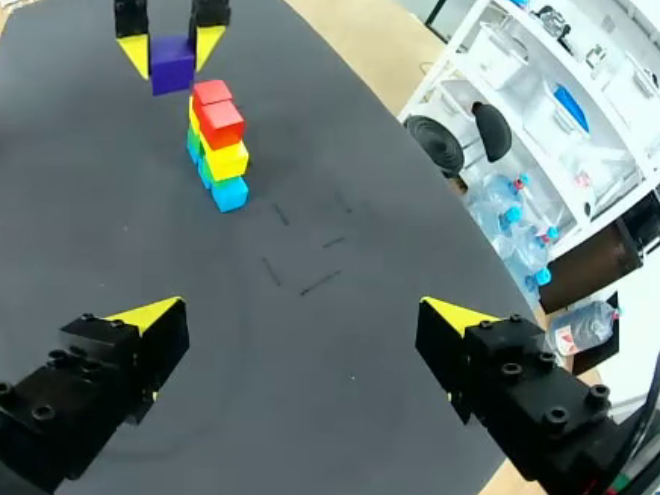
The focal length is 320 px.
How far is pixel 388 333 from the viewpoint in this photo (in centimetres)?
35.7

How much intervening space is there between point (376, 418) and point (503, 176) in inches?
51.49

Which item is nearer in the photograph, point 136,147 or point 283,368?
point 283,368

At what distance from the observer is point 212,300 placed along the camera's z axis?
297mm

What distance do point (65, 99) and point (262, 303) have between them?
0.391 metres

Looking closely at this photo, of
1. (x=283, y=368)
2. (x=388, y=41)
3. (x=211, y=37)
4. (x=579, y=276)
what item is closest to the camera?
(x=211, y=37)

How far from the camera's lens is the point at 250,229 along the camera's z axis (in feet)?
1.129

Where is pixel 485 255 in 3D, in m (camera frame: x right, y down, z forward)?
(0.249, 0.020, 0.475)

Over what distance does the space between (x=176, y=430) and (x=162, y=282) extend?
14.7 cm

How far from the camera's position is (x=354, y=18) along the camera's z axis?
7.402 ft

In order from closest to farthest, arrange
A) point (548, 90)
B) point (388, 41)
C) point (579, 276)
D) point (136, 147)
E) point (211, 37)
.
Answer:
point (211, 37) < point (136, 147) < point (548, 90) < point (579, 276) < point (388, 41)

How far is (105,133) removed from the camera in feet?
1.011

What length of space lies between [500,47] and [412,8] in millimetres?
2501

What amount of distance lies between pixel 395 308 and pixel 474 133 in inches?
53.99

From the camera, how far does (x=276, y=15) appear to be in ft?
1.807

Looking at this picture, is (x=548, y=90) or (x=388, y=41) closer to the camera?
(x=548, y=90)

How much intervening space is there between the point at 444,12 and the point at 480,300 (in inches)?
138.74

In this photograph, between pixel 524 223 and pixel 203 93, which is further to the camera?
pixel 524 223

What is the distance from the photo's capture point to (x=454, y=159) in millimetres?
1216

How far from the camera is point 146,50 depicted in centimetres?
14.0

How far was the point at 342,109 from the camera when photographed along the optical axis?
1.596 feet

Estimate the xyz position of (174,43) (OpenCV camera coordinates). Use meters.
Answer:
(-0.104, -0.132, 0.162)

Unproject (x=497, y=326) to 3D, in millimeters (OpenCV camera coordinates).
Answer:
(48, 25, 83)
